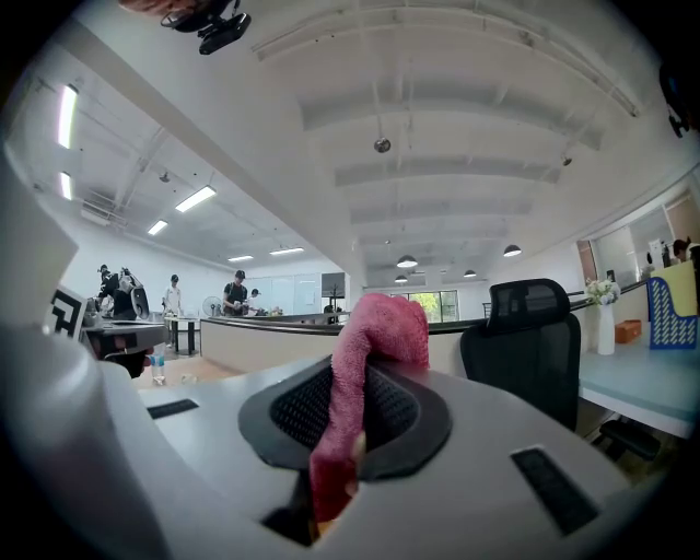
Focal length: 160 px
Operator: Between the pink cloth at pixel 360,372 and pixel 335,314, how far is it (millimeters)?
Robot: Estimated: 3353mm.
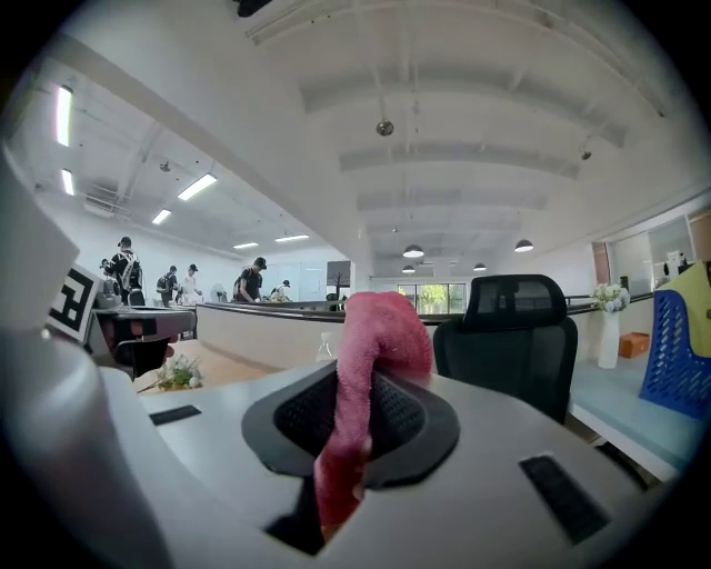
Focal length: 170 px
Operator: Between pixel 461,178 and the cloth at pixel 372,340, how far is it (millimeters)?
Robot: Estimated: 4192mm.
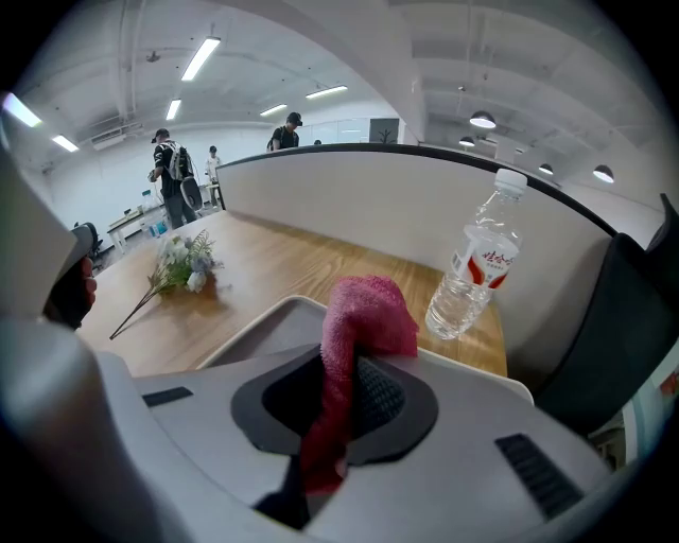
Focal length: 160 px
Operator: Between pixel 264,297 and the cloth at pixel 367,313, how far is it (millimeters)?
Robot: Estimated: 238mm.
